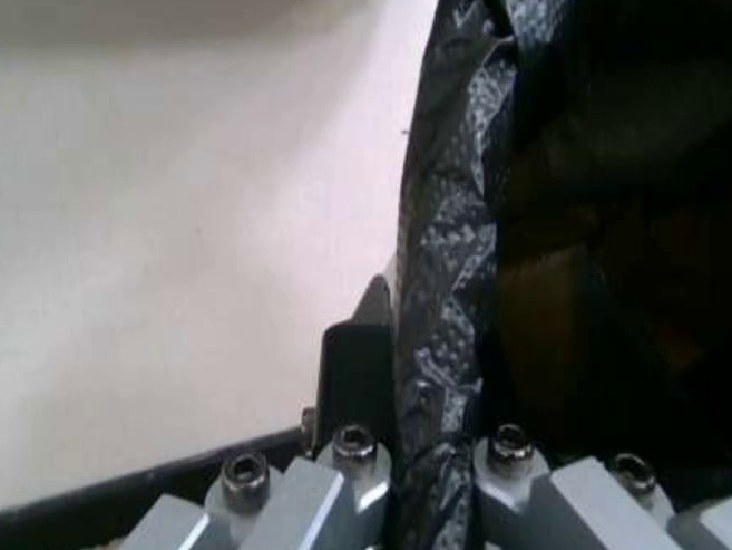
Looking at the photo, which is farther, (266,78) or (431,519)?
(266,78)

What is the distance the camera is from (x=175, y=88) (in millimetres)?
359

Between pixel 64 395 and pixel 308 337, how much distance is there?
208 millimetres

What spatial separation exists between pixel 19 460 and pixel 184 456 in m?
0.136

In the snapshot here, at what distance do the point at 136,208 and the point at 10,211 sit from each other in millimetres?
77

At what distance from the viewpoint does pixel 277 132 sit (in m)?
0.408

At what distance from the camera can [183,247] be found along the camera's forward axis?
0.410 meters

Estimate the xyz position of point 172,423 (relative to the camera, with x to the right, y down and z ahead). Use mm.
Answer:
(-175, 100, 478)

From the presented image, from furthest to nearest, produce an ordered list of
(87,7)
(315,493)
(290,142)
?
(290,142)
(87,7)
(315,493)

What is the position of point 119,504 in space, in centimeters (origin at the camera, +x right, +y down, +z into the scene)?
(-22.5, 15.7, 47.9)

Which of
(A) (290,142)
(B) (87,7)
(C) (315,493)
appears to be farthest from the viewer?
(A) (290,142)

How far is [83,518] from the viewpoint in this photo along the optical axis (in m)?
0.465

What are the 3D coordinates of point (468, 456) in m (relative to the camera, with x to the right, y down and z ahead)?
(0.019, 0.025, 0.100)

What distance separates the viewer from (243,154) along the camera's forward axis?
0.403m

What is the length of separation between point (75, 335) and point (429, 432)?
1.225ft

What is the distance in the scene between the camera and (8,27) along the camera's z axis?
29.9cm

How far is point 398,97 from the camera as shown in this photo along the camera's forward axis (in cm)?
44.4

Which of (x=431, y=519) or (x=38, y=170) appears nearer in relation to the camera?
(x=431, y=519)

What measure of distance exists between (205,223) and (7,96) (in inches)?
5.58

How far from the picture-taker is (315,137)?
1.395 feet

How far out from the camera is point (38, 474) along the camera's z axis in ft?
1.411

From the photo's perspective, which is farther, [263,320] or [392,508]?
[263,320]

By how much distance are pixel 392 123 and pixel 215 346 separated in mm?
207
